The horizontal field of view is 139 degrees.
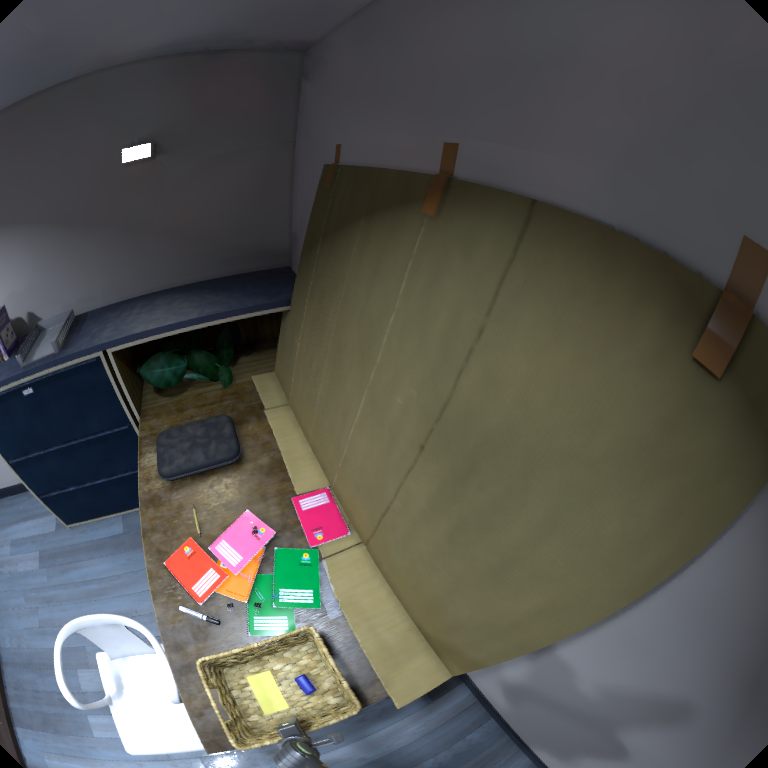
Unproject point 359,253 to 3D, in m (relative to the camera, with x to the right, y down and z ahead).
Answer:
(-0.069, -0.370, 0.846)

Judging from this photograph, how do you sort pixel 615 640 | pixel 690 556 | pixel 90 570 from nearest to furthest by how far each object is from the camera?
pixel 690 556
pixel 615 640
pixel 90 570

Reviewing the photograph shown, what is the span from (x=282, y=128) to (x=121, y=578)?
8.574 feet

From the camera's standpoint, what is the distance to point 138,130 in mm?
789

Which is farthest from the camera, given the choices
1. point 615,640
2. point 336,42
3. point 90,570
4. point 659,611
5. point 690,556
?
point 90,570

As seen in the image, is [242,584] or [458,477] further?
[242,584]

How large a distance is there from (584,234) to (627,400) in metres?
0.241

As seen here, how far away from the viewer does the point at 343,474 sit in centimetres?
102.9

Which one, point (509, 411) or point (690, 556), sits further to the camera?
point (509, 411)

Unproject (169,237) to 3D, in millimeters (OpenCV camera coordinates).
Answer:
(-1067, -729, 1210)

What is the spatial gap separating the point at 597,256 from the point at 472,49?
50.4 cm

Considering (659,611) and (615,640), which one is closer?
(659,611)

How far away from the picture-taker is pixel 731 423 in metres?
0.213

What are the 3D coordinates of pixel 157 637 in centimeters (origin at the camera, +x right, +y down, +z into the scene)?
(-118.7, 132.9, 97.4)

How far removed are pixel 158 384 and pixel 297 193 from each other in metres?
1.151

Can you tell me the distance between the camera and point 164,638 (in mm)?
573

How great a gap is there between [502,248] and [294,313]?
39.95 inches

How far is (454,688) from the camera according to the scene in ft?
3.378

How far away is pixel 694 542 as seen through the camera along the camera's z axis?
0.779ft

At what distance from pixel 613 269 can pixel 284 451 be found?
122.0cm

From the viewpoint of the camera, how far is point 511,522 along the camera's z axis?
504 millimetres

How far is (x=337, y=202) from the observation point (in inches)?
36.73

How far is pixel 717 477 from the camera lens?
8.83 inches
